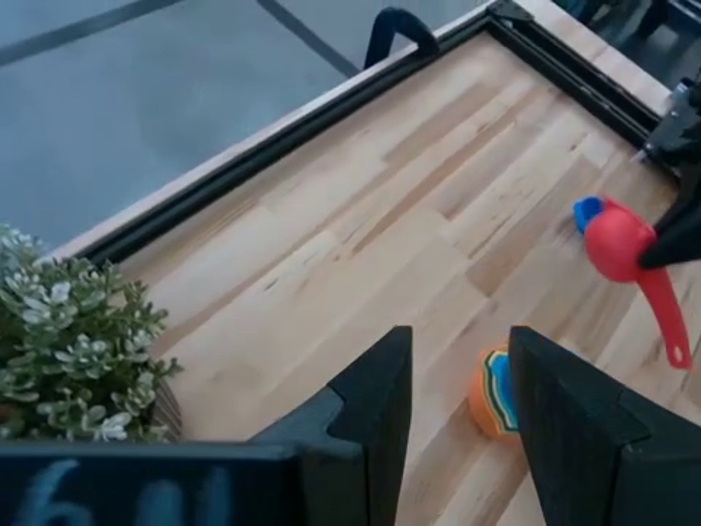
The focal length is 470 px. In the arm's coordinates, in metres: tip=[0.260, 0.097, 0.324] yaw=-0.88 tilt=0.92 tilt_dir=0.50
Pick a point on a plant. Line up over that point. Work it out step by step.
Plant: pixel (59, 377)
Where the gripper would land: (336, 495)
Offset right in the image ≈ -0.146 m
Offset up in the image ≈ 0.027 m
Image right, in the arm's axes = (cos(yaw), sin(yaw)) = (cos(-0.88), sin(-0.88)) = (0.637, -0.771)
Image up, in the arm's axes = (-sin(yaw), cos(yaw)) = (0.771, 0.637)
Move = offset right · image right + offset up · image up = -0.146 · (0.637, -0.771) + 0.027 · (0.771, 0.637) = (-0.072, 0.130) m
New position = tip + move = (0.260, 0.097) + (-0.072, 0.130) = (0.188, 0.227) m
Length of the move = √((-0.072)² + 0.130²) = 0.149 m
Lined up already (within 0.02 m)? 0.149 ≥ 0.02, so no
